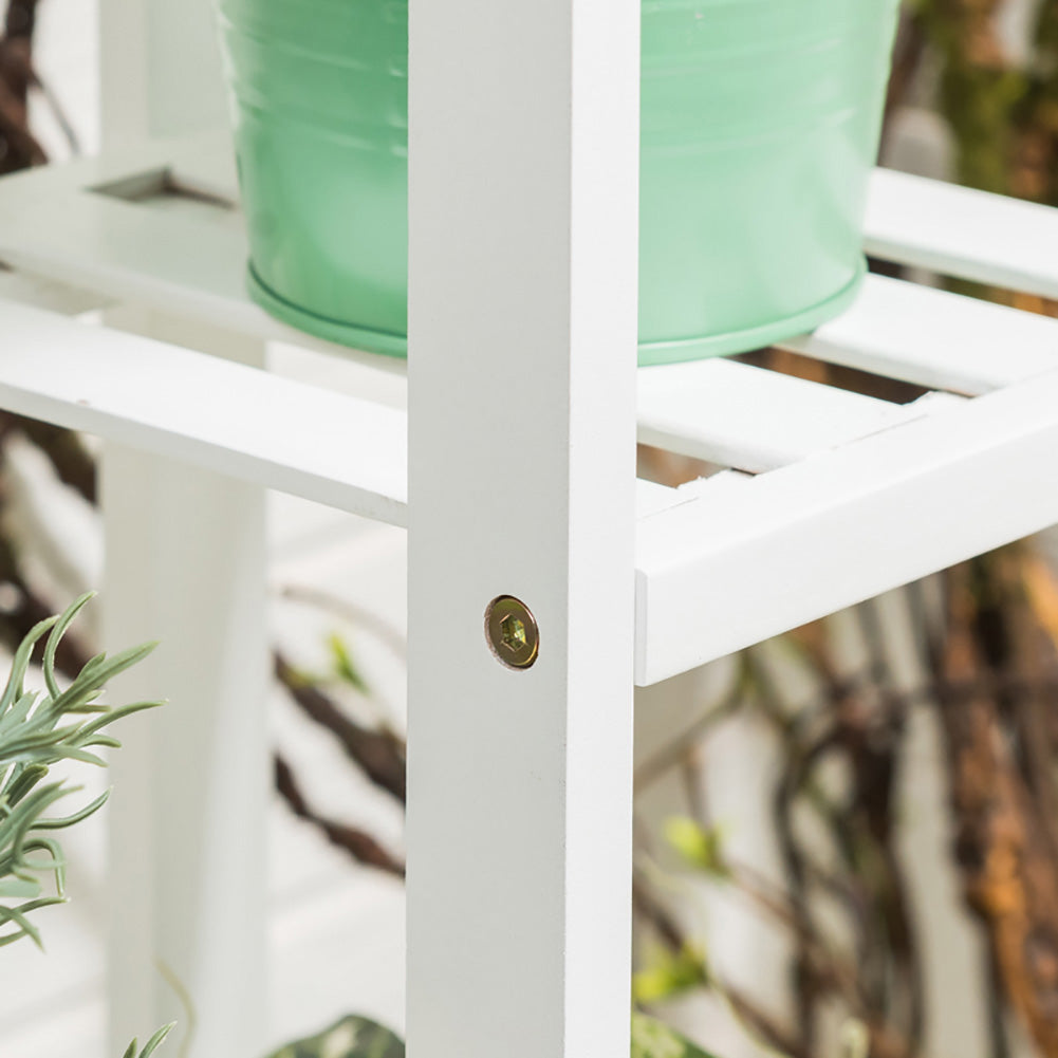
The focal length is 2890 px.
Along the camera's viewing axis, the brass screw is 19.8 inches out.
The z-distance from the camera to the narrow green leaf located at (57, 639) is 19.1 inches.
